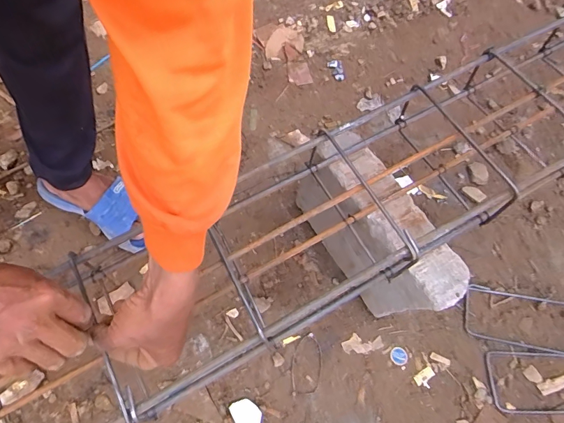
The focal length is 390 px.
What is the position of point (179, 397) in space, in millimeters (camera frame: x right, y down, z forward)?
(-115, 207, 424)

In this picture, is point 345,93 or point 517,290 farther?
point 345,93

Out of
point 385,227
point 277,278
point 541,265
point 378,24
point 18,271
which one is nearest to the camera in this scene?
point 18,271

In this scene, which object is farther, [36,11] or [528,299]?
[528,299]

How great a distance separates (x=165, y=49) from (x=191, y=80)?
22 millimetres

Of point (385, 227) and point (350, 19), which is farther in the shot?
point (350, 19)

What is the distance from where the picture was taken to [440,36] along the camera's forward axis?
993mm

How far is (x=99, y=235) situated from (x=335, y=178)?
43.6 cm

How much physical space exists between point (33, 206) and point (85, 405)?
37.3 cm

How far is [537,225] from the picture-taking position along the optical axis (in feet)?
2.642

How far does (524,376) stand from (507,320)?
0.089 meters

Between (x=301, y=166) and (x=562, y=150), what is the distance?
560 mm

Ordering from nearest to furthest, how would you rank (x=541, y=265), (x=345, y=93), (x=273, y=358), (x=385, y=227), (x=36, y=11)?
1. (x=36, y=11)
2. (x=385, y=227)
3. (x=273, y=358)
4. (x=541, y=265)
5. (x=345, y=93)

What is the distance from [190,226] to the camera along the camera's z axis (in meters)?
0.276

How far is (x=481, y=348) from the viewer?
679 millimetres

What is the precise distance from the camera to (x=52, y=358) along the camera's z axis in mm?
307

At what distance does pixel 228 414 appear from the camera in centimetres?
58.8

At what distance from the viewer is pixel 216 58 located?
8.64 inches

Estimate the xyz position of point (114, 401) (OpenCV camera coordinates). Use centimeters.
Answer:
(-25.9, 29.4, 57.7)

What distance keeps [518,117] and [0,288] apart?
3.370ft

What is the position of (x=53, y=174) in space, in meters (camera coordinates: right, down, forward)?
(-0.386, -0.063, 0.622)

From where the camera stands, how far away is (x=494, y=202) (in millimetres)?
464

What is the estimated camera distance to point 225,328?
2.106 ft
